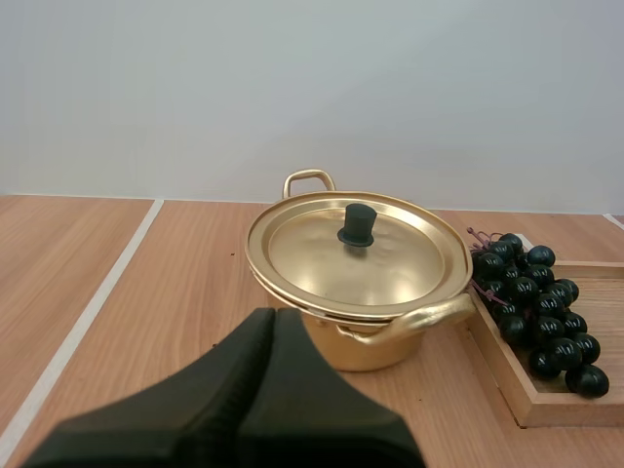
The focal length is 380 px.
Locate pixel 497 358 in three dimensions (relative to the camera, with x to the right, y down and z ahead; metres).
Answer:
(0.134, 0.096, 0.279)

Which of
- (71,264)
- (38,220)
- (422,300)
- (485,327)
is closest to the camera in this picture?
(422,300)

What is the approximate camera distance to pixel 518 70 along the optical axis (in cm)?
43.0

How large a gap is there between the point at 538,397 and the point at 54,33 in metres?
0.531

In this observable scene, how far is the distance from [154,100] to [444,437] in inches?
16.70

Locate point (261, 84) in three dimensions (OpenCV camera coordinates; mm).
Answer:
(-62, -160, 423)

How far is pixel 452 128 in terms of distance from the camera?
46.1 centimetres

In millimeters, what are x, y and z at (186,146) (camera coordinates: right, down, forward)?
(-156, -98, 456)

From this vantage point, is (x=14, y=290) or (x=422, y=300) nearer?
(x=422, y=300)

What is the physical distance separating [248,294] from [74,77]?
0.306 meters

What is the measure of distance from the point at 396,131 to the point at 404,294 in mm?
270

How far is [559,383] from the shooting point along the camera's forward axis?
0.882ft

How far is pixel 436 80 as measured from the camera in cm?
43.1

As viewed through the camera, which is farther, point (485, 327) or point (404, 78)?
point (404, 78)

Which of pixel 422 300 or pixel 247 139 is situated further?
pixel 247 139

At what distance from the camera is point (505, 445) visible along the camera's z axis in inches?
9.36

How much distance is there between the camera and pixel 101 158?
45.7 cm

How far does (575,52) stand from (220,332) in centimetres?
47.7

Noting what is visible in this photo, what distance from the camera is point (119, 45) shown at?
1.287 feet

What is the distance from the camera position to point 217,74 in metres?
0.414

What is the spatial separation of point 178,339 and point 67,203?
290 mm

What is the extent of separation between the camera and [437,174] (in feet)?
1.616

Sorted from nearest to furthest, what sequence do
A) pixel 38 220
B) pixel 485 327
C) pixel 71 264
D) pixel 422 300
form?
pixel 422 300 < pixel 485 327 < pixel 71 264 < pixel 38 220
